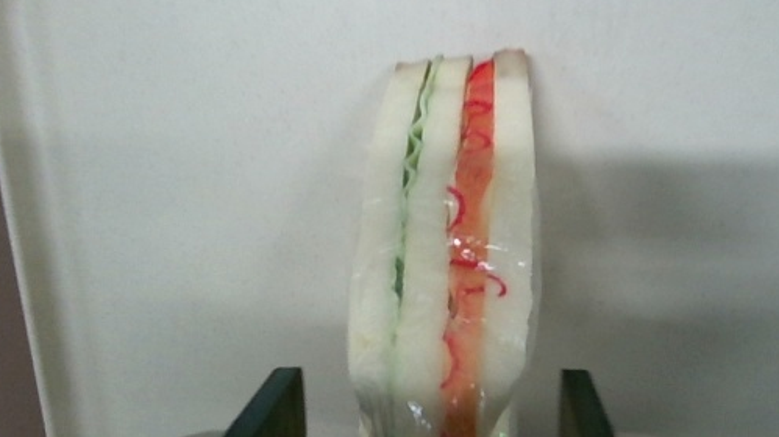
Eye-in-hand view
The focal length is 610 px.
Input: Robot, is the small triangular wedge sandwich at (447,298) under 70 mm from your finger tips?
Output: yep
